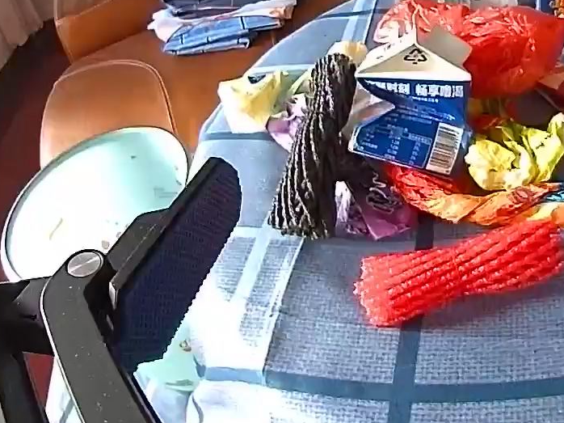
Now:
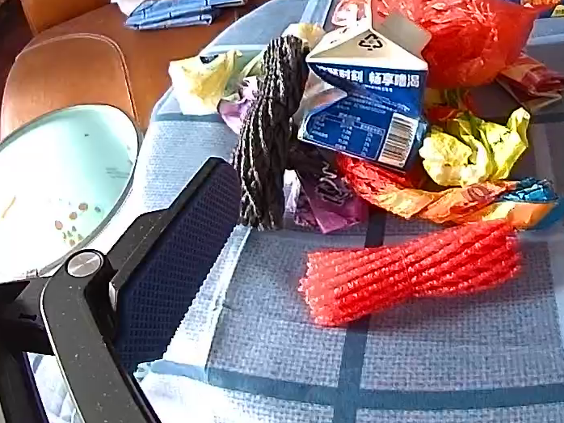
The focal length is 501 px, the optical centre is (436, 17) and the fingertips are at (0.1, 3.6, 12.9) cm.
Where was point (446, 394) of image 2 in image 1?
[497, 386]
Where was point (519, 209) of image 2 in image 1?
[562, 208]
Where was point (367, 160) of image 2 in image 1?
[415, 168]
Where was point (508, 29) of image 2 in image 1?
[545, 39]
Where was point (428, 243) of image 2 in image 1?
[477, 243]
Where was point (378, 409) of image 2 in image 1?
[432, 403]
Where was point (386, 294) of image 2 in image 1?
[438, 293]
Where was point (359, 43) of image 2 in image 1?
[405, 57]
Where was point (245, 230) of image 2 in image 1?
[298, 240]
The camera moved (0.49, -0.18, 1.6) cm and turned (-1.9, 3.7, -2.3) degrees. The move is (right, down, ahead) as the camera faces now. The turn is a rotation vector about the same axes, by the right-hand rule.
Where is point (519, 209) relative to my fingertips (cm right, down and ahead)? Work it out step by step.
Same point in image 1: (562, 208)
Lens distortion: too large to triangulate
Estimated depth ≈ 25.9 cm
Right of the camera ≈ 4.6 cm
Down from the camera ≈ 10.5 cm
Offset = (right, down, depth) - fingertips = (4.6, 10.5, 25.9) - (0.1, 3.6, 12.9) = (4.5, 6.9, 13.0) cm
Between the fingers? no
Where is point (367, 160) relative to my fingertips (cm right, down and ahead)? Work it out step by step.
Same point in image 1: (415, 168)
Lens distortion: small
Corrected for the turn = (415, 168) rotated by (1.9, -3.7, 2.3) degrees = (377, 149)
Parallax in y = 149 - 160 = -11 px
Pixels from centre = 149 - 17 = 132 px
Depth = (focal length * move down - pixels from centre * move ahead) / parallax = (501 * (-0.18) - 132 * 1.6) / (-11) = (-90.18 - 211.2) / (-11) = -301.38 / (-11) = 27.4 cm
Right of the camera ≈ -3.9 cm
Down from the camera ≈ 8.1 cm
Offset = (right, down, depth) - fingertips = (-3.9, 8.1, 27.4) - (0.1, 3.6, 12.9) = (-4.0, 4.5, 14.5) cm
Between the fingers? no
